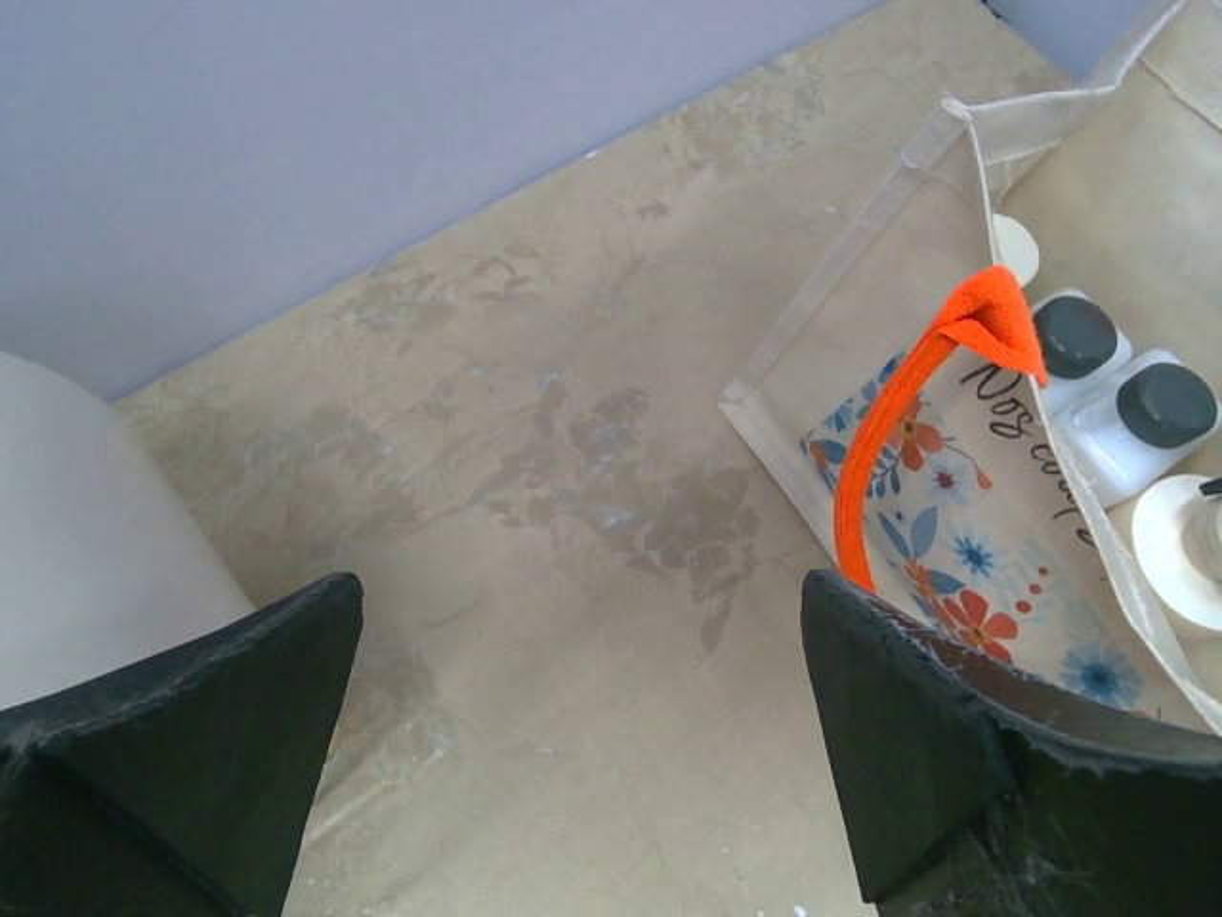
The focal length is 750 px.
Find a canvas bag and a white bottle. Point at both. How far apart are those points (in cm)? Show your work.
Canvas bag: pixel (995, 545), depth ≈ 32.8 cm
White bottle: pixel (1135, 425), depth ≈ 31.5 cm
Gap in the image plane ≈ 7.5 cm
Depth gap = 32.8 - 31.5 = 1.3 cm
Straight-line distance = sqrt(gap in the image plane^2 + depth gap^2) = sqrt(7.5^2 + 1.3^2) = 7.6 cm
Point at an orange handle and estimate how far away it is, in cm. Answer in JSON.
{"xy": [986, 316], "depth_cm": 24.6}
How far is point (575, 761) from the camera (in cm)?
40.3
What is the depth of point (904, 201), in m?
0.279
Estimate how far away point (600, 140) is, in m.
0.560
